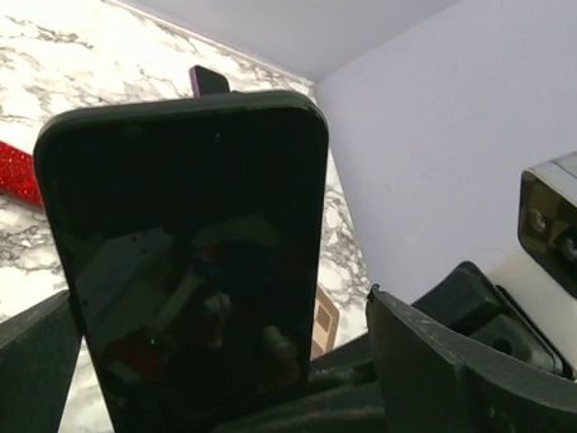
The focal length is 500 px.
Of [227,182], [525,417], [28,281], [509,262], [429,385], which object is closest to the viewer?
[525,417]

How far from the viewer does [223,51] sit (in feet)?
2.548

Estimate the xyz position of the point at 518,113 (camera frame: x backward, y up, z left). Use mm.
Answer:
(-841, 166, -370)

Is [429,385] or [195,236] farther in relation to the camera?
[195,236]

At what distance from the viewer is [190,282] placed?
0.463ft

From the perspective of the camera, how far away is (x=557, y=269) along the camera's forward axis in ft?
0.640

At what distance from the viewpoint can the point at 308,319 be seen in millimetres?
160

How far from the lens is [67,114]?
0.362 ft

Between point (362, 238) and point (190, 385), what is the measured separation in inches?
32.88

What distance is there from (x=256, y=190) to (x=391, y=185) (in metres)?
0.850

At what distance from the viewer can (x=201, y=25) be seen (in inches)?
28.76

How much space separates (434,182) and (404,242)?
0.394 feet

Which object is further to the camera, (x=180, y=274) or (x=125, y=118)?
(x=180, y=274)

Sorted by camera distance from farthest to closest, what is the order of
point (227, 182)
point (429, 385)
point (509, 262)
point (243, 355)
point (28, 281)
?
point (28, 281)
point (509, 262)
point (243, 355)
point (227, 182)
point (429, 385)

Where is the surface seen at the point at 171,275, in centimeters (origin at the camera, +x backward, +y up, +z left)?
(-13.8, -1.7, 3.3)

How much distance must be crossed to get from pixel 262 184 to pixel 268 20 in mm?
709

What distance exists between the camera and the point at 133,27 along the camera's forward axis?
61.8 centimetres

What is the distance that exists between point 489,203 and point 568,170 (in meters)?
0.711

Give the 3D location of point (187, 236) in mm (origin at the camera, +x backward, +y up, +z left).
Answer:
(-132, -5, 27)

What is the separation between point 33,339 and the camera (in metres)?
0.108

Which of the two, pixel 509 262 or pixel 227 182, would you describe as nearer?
pixel 227 182

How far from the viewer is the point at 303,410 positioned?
0.586ft

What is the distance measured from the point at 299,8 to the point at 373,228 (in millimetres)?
421
